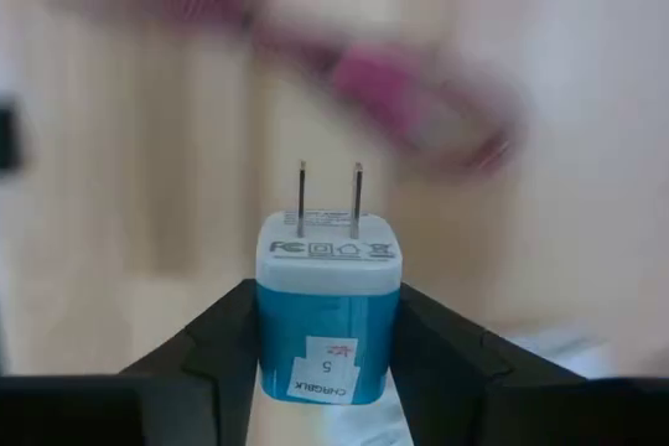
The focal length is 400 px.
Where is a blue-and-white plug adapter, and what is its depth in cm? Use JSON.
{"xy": [327, 304], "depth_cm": 8.3}
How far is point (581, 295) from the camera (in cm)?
12.6
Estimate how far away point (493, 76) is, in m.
0.12
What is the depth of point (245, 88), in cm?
12.3
